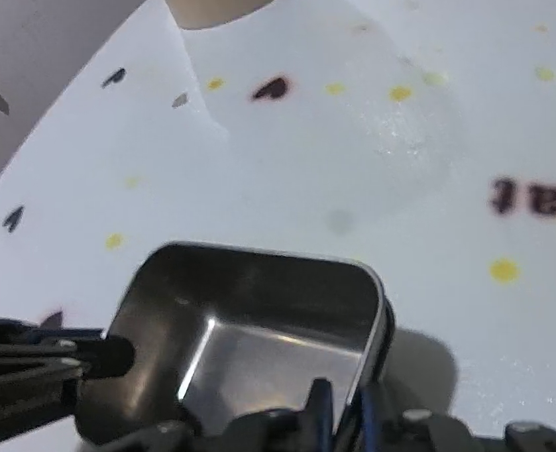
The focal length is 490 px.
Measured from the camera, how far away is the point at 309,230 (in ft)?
0.952

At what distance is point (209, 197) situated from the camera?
34.2cm

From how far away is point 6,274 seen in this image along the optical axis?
1.326 feet

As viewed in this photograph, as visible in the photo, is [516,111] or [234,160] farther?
[234,160]

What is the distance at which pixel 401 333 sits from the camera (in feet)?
0.758

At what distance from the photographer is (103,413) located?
197 mm

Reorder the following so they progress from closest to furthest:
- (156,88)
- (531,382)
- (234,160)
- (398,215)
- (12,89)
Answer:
(531,382) < (398,215) < (234,160) < (156,88) < (12,89)

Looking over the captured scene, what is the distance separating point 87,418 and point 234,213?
169 millimetres

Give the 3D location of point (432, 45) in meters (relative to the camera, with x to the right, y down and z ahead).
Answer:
(0.114, -0.144, 0.351)

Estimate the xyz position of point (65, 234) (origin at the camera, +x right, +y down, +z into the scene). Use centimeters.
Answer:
(-18.2, 0.3, 39.3)

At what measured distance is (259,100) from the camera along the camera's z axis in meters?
0.386

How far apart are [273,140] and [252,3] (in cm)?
21.3

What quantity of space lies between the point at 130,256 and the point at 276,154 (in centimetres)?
12.6

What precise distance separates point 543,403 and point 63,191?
1.389ft

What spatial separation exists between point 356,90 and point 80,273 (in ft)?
0.813

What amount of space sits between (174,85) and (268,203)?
0.210 meters

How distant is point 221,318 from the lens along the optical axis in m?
0.229

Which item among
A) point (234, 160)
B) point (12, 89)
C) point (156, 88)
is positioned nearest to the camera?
point (234, 160)

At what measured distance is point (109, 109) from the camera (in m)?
0.489

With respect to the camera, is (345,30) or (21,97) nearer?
(345,30)

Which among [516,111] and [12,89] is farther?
[12,89]

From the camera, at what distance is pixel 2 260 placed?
42.1 cm

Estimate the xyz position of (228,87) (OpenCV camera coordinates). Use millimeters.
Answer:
(-45, -121, 416)
